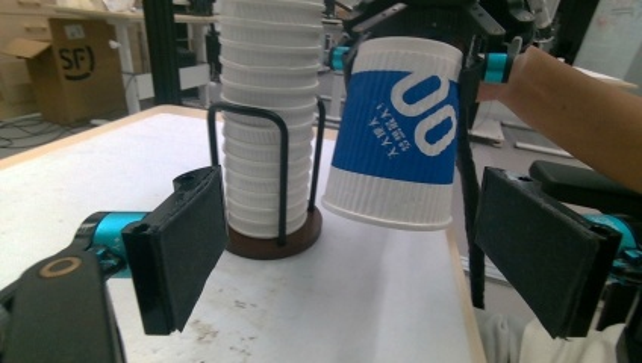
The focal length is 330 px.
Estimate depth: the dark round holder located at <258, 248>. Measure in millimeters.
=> 282 millimeters
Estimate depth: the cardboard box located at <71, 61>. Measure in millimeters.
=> 2039 millimeters
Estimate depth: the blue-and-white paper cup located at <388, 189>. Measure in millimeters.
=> 159 millimeters
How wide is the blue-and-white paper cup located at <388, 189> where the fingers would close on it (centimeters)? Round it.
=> 6 centimeters
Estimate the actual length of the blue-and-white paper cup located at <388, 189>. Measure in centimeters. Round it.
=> 9 centimeters
